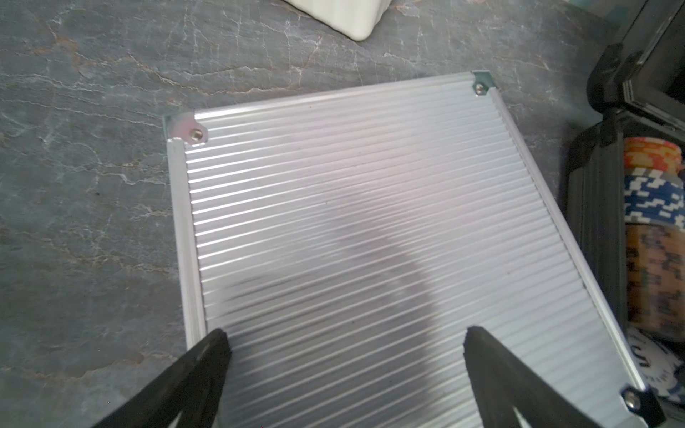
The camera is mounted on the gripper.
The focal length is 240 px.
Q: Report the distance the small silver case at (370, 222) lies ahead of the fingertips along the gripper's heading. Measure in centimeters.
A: 4.7
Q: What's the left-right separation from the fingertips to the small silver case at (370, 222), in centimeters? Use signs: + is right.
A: 1.3
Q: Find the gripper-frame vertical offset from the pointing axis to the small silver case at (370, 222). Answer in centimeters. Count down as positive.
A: -2.5
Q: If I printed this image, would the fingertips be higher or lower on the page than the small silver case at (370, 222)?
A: lower
